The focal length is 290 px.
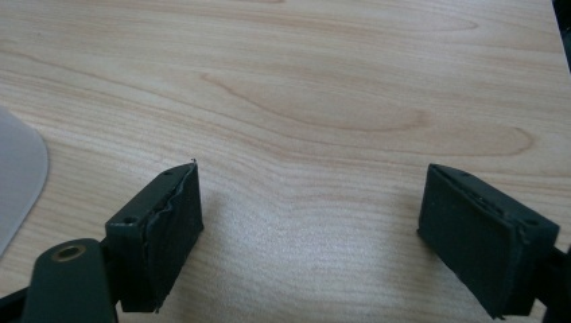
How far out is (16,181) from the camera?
10.9 centimetres

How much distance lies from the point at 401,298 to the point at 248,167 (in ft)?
0.224

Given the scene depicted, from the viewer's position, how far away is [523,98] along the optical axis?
12.7 cm

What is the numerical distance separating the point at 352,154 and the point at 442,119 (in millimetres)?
43

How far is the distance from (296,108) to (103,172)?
8.0cm

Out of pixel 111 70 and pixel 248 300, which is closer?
pixel 248 300

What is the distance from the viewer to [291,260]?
3.82 inches

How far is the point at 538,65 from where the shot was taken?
135mm

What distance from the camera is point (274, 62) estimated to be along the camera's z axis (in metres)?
0.135

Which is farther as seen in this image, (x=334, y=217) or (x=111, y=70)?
(x=111, y=70)

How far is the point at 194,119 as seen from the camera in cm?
12.1

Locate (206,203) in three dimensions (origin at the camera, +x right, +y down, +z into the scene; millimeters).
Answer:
(-28, 15, 105)

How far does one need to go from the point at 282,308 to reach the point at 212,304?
0.022 m

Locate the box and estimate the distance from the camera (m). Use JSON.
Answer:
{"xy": [16, 178], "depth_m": 0.109}

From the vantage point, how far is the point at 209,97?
0.413 feet

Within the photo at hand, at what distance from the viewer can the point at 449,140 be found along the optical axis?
117mm

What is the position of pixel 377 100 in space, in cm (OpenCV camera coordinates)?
(4.0, -2.7, 12.6)

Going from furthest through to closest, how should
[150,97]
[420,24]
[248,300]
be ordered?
[420,24]
[150,97]
[248,300]
